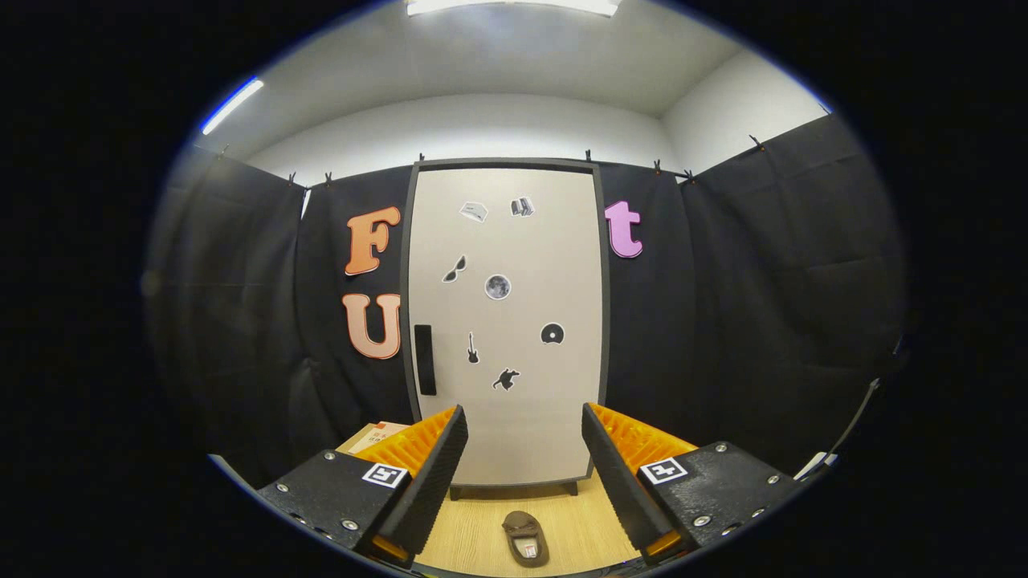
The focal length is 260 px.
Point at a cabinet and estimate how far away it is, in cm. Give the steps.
Location: (506, 321)
Edge pixels: (402, 323), (609, 323)
Apparent size = 609 - 402 = 207 px
Physical size ~ 36.5 cm
Depth = focal length * physical size / apparent size = 260 * 36.5 / 207 = 45.8 cm
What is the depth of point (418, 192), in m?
0.426
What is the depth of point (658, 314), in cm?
107.2
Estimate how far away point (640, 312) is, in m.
1.068
